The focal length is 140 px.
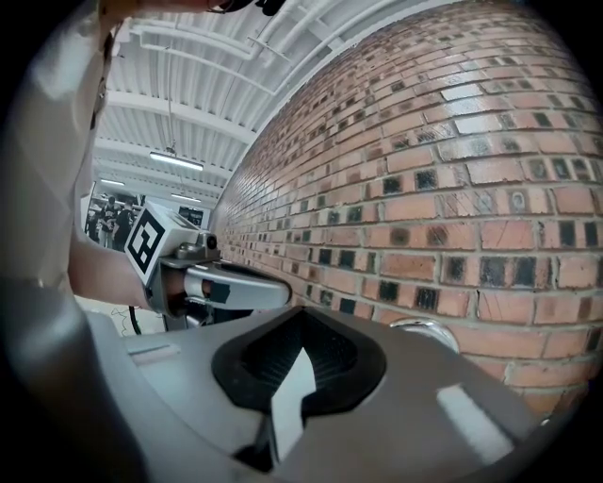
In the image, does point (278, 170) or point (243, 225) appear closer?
point (278, 170)

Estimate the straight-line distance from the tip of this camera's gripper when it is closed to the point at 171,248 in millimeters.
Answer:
125

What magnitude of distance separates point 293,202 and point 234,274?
20.57 inches

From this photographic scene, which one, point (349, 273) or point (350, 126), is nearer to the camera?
point (349, 273)

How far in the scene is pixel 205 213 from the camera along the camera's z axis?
421.2cm

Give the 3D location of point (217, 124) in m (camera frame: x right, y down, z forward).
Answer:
(-1.258, -1.685, 1.573)

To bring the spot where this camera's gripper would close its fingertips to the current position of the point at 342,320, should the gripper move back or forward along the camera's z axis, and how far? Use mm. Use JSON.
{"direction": "back", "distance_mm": 22}

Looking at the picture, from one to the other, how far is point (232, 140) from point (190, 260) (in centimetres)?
289.7

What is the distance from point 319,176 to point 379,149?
227 mm

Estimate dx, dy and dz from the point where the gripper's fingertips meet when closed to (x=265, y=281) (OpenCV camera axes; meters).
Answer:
(-0.028, -0.013, 0.023)

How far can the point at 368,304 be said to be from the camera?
0.970ft

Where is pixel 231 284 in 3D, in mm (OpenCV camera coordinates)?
(-63, 40, 115)

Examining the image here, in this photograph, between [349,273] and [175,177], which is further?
[175,177]

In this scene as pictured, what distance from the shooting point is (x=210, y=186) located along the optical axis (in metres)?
3.785

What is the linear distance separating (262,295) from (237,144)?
2.995 meters

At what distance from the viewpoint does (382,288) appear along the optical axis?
0.917 feet

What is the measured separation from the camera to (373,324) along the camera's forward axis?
0.247 ft

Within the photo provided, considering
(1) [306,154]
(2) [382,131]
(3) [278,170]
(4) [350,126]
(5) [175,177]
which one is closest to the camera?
(2) [382,131]

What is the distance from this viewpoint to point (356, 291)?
1.070ft

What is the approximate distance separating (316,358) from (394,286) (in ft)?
0.827

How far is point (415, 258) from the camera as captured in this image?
0.235 metres

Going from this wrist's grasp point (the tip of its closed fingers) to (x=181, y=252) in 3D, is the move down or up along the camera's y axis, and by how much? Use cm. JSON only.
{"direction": "up", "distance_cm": 4.0}

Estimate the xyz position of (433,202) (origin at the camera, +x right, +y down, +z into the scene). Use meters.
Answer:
(0.259, -0.073, 0.218)

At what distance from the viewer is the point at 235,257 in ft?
4.231

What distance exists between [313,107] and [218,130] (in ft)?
6.301

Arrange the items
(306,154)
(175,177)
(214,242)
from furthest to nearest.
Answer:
(175,177)
(306,154)
(214,242)

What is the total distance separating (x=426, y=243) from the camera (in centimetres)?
22.4
